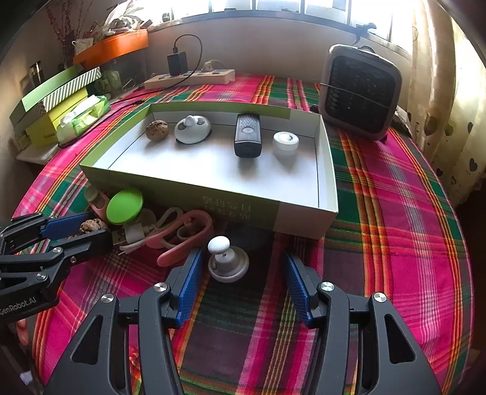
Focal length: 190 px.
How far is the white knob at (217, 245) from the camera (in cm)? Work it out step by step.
Physical size ≈ 1.2 cm
Edge pixels: (207, 245), (229, 245)
Size in pixels = 229 − 207 = 22 px
Depth = focal length × physical size ÷ size in pixels = 190 × 1.2 ÷ 22 = 10.4 cm
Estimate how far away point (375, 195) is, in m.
0.16
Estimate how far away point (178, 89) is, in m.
0.37
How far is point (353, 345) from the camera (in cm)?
8.0
